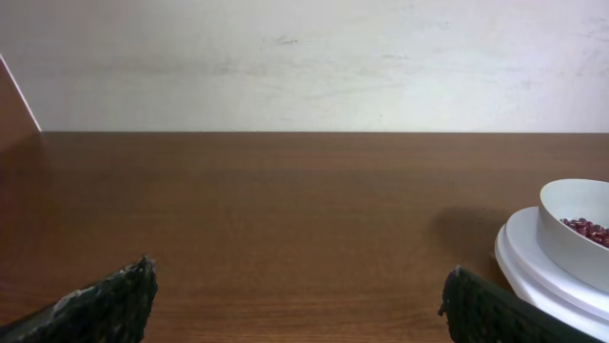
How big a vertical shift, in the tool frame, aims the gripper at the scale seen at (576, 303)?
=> Moving 0.131m down aligns it.
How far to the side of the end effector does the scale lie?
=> Best guess: 0.219m to the right.
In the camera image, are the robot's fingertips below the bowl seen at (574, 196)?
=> Yes.
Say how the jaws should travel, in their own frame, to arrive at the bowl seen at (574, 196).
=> Move 0.270m to the right, 0.084m down and 0.194m forward.
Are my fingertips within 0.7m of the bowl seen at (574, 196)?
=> yes
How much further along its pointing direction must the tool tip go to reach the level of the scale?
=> 0.105m or so.
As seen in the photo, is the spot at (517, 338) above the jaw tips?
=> No.
